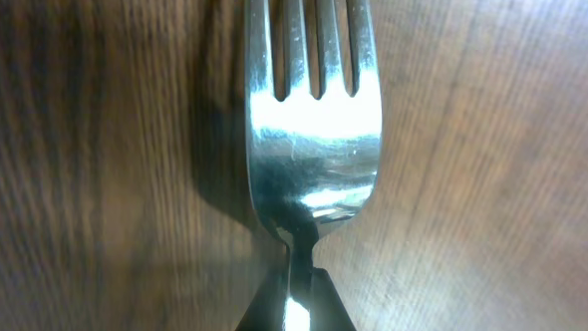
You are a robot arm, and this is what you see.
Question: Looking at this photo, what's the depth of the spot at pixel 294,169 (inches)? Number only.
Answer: 2.7

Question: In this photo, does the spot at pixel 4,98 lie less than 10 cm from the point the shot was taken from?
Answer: Yes

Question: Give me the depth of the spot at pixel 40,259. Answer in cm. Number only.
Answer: 9.1

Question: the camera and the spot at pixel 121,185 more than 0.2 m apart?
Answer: No

